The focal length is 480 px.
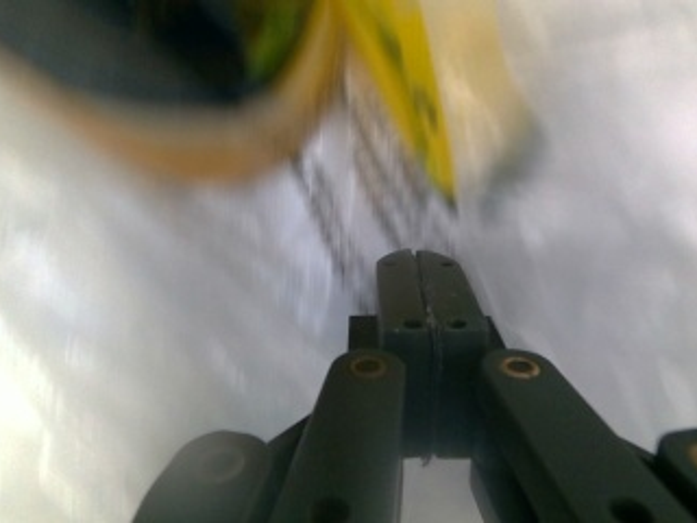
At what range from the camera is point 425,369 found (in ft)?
0.273

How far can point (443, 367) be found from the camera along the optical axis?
8.3 cm

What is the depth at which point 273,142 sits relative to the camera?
0.396 ft

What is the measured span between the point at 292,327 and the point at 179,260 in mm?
36

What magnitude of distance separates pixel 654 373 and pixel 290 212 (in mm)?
116

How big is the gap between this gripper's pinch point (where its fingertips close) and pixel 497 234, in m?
0.041

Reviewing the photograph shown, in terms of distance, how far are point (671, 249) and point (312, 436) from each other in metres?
0.125

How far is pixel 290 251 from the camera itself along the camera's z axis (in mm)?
131

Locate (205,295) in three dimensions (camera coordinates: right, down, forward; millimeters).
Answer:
(-40, 10, 135)

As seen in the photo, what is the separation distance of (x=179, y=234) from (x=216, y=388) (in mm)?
43

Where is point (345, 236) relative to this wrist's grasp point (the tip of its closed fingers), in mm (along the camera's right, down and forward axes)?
(-15, -13, 17)

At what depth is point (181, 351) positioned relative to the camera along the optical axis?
0.451 ft

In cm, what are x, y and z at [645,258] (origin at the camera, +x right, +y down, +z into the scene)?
(8.7, -0.1, 13.4)

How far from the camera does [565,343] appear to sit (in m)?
0.137

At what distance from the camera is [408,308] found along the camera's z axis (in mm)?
90

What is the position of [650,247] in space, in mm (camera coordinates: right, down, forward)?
(88, -4, 133)

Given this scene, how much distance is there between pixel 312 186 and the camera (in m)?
0.127

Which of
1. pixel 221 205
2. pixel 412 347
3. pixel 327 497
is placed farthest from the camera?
pixel 221 205

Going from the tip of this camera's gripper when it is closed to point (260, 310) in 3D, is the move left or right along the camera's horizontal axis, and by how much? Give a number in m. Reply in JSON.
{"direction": "left", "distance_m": 0.039}

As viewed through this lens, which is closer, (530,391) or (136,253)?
(530,391)

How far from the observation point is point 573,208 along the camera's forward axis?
0.135 meters

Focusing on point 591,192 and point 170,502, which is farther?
point 591,192

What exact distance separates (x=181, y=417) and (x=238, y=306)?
0.034 metres

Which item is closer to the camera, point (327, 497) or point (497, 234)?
point (327, 497)

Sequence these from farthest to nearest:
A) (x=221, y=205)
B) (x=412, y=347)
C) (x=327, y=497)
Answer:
(x=221, y=205)
(x=412, y=347)
(x=327, y=497)
